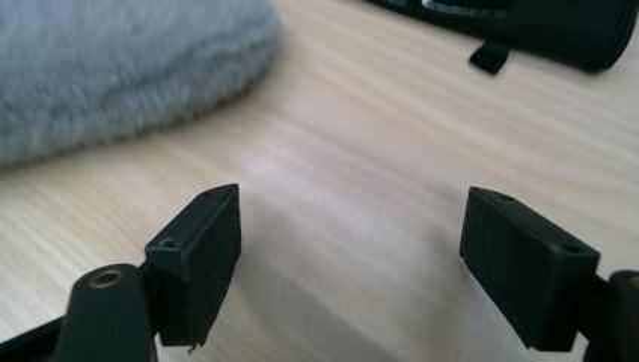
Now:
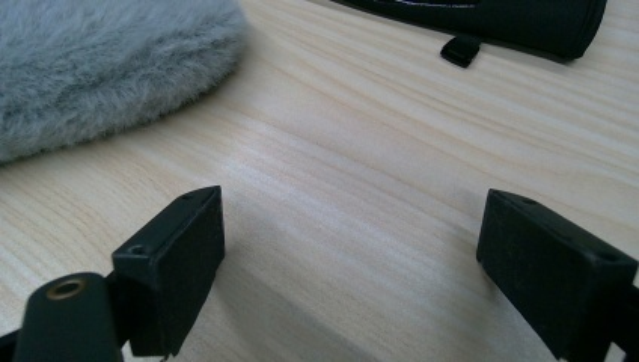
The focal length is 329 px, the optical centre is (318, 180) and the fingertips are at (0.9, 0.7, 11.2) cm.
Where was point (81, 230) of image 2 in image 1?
[118, 224]
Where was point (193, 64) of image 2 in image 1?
[232, 66]
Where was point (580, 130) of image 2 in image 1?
[604, 143]
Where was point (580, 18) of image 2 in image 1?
[611, 31]
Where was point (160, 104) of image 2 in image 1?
[197, 104]
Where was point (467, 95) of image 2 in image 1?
[494, 104]
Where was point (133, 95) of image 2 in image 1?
[173, 95]
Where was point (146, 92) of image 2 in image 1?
[186, 93]
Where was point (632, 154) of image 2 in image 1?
out of view
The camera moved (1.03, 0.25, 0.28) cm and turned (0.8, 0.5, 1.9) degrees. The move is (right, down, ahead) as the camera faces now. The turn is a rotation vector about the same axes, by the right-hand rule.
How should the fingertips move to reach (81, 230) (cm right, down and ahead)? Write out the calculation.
In image 1: (118, 224)
Lens distortion: small
Corrected for the turn = (118, 224) rotated by (-0.8, -0.5, -1.9) degrees = (115, 236)
Parallax in x = 115 - 81 = 34 px
Pixels from centre = 115 - 318 = -203 px
Depth = (focal length · move right - pixels from centre · move ahead) / parallax = (329 · 1.03 - (-203) · 0.28) / 34 = (338.87 - (-56.84)) / 34 = 395.71 / 34 = 11.6 cm
Right of the camera = (x - centre x) · depth / focal length = (81 - 318) · 11.6 / 329 = -8.4 cm
Down from the camera = (y - centre y) · depth / focal length = (230 - 180) · 11.6 / 329 = 1.8 cm
Offset = (right, down, depth) - fingertips = (-8.4, 1.8, 11.6) - (0.9, 0.7, 11.2) = (-9.3, 1.1, 0.4) cm
Between the fingers? no
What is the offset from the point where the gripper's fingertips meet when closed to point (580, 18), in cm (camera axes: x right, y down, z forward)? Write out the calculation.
In image 1: (611, 31)
Lens distortion: small
Corrected for the turn = (611, 31) rotated by (-0.8, -0.5, -1.9) degrees = (599, 28)
Parallax in x = 599 - 580 = 19 px
Pixels from centre = 599 - 318 = 281 px
Depth = (focal length · move right - pixels from centre · move ahead) / parallax = (329 · 1.03 - 281 · 0.28) / 19 = (338.87 - 78.68) / 19 = 260.19 / 19 = 13.7 cm
Right of the camera = (x - centre x) · depth / focal length = (580 - 318) · 13.7 / 329 = 10.9 cm
Down from the camera = (y - centre y) · depth / focal length = (18 - 180) · 13.7 / 329 = -6.7 cm
Offset = (right, down, depth) - fingertips = (10.9, -6.7, 13.7) - (0.9, 0.7, 11.2) = (10.0, -7.4, 2.5) cm
Between the fingers? no
